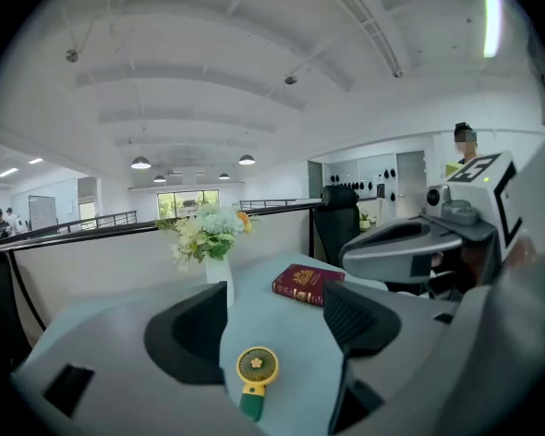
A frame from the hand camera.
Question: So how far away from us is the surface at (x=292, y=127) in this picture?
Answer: approx. 3.96m

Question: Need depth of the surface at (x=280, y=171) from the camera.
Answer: approx. 4.99m

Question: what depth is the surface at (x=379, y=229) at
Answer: approx. 0.13m

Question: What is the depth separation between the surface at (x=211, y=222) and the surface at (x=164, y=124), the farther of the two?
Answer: approx. 2.68m

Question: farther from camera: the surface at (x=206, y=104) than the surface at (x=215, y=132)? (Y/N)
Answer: N

